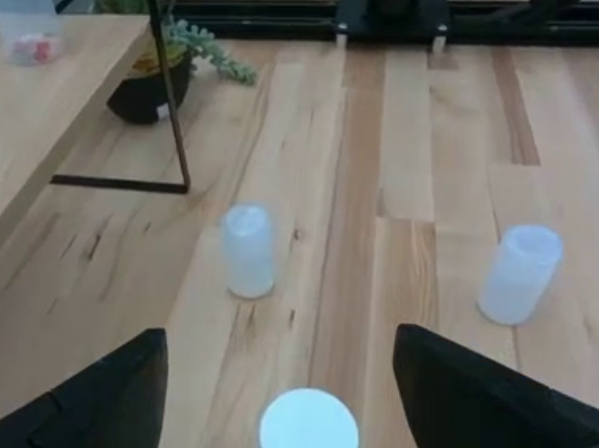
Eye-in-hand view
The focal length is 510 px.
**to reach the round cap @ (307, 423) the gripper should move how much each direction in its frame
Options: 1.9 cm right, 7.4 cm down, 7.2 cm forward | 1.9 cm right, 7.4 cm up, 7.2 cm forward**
1.9 cm right, 7.4 cm down, 7.2 cm forward

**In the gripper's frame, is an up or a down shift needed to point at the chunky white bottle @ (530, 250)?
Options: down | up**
down

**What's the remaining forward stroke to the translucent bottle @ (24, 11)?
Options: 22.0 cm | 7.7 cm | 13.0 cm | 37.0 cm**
22.0 cm

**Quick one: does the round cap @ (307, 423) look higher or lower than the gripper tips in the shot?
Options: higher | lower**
lower

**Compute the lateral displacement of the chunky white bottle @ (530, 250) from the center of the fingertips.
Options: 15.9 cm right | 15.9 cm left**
15.9 cm right

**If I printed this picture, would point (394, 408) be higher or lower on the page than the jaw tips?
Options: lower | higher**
lower

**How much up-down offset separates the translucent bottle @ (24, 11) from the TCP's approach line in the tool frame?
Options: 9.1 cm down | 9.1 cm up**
9.1 cm up

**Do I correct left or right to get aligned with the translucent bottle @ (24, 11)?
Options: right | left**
left

